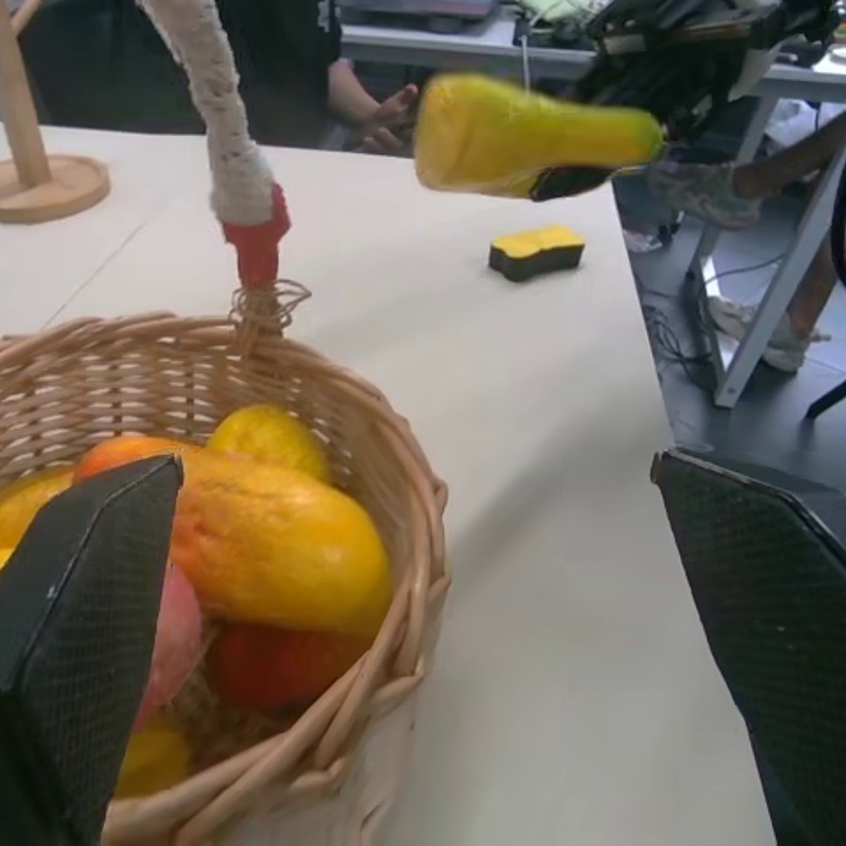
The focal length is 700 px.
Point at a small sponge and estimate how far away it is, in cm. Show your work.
Location: (534, 252)
Endpoints: (488, 264), (582, 241)
Span in the image = √((582 - 488)² + (264 - 241)²) = 97 px
Real span ≈ 7.6 cm
Depth = focal length × real span / span in the image = 700 × 7.6 / 97 = 54.8 cm
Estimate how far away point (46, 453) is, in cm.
30.8
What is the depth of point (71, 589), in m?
0.065
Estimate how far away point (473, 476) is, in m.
0.364
